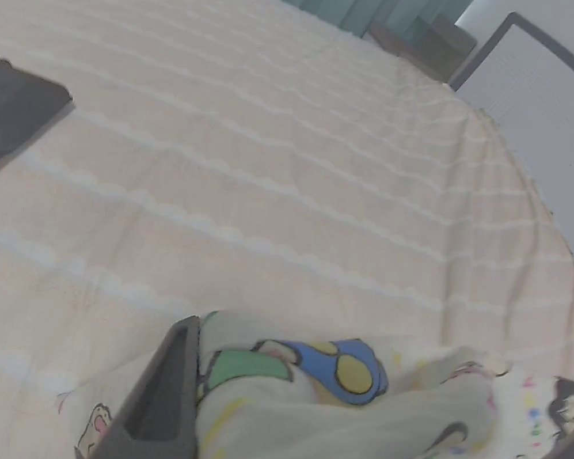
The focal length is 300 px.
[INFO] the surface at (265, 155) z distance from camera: 349 mm.
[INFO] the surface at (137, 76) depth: 303 mm.
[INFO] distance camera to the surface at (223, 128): 334 mm.
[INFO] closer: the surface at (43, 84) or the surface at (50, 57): The surface at (43, 84).
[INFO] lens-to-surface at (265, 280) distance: 266 mm.
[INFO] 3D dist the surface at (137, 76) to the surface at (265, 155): 189 mm.
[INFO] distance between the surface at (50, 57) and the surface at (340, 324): 441 mm.
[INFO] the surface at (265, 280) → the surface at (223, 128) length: 187 mm.
